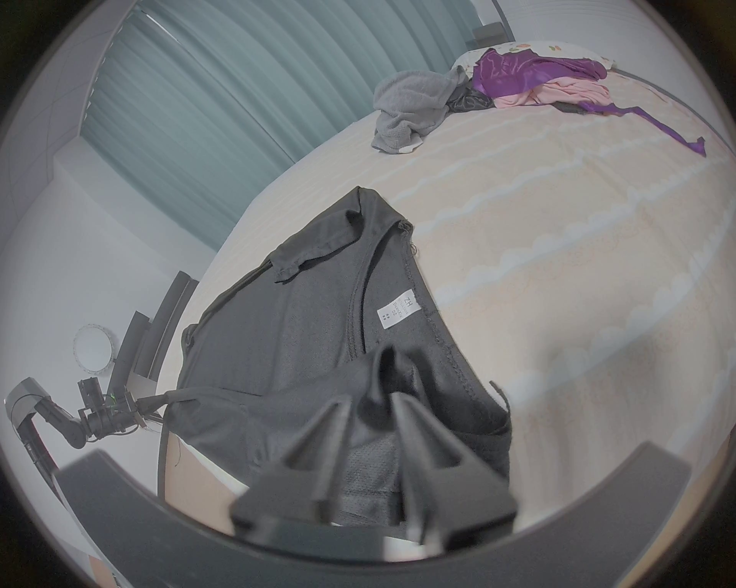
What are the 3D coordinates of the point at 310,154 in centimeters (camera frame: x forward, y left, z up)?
(97.9, 32.9, 80.9)

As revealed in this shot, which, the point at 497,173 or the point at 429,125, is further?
the point at 429,125

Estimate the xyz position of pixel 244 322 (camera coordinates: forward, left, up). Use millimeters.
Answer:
(280, 193, -44)

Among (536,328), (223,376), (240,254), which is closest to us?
(536,328)

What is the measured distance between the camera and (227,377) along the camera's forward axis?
0.763 ft

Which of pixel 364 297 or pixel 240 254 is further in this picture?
pixel 240 254

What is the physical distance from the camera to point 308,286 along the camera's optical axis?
0.740 ft

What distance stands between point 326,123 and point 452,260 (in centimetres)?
158.2

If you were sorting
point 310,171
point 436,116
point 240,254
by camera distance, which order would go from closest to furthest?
point 436,116, point 240,254, point 310,171

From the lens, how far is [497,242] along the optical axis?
132 millimetres

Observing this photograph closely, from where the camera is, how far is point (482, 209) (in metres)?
0.154

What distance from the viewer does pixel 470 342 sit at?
0.112m

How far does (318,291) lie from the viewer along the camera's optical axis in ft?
0.689

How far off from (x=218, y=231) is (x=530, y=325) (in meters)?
2.717

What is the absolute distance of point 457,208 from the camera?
0.170 metres

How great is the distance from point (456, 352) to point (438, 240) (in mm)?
98

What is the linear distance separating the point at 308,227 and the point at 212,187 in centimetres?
209.6

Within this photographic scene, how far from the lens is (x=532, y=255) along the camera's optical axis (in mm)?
112

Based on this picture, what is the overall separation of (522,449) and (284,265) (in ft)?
0.995

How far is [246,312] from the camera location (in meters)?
0.293

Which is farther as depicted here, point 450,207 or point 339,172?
point 339,172

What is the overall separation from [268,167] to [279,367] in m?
1.805

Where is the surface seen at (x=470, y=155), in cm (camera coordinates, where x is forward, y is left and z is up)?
(20.3, -13.1, 17.6)
